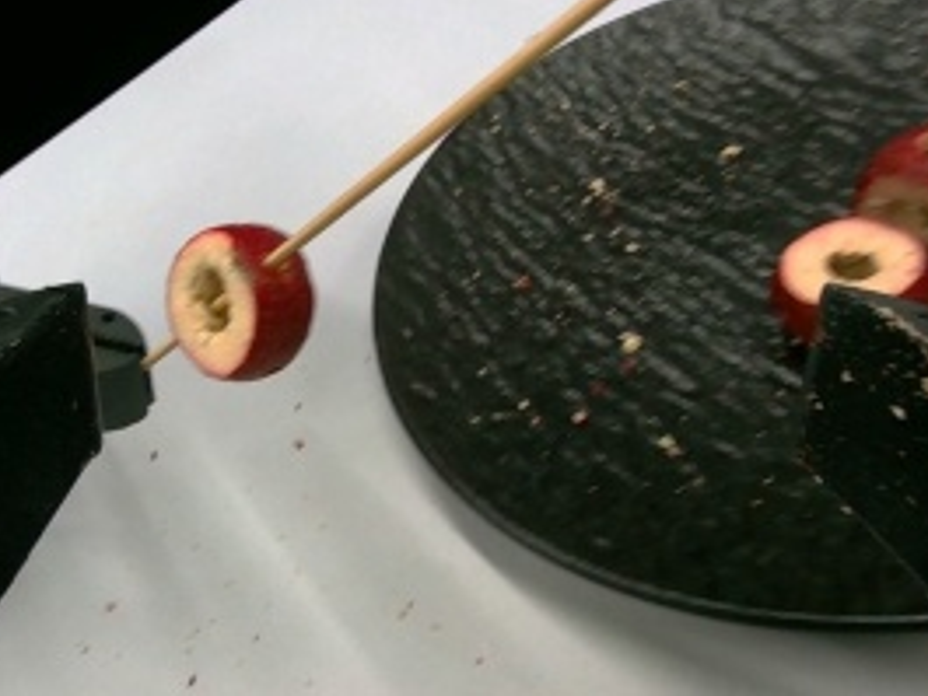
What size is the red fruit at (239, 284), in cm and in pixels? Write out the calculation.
Real size ≈ 2.8 cm
Endpoints: (239, 225), (239, 379)
Apparent size = 379 - 225 = 154 px
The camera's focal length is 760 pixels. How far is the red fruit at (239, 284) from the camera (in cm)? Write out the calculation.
Depth = focal length · real size / apparent size = 760 · 2.8 / 154 = 13.8 cm
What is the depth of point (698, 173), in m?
0.22
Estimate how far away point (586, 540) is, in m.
0.15
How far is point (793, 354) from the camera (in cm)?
17.2
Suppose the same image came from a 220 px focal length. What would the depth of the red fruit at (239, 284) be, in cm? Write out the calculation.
Depth = focal length · real size / apparent size = 220 · 2.8 / 154 = 4.0 cm
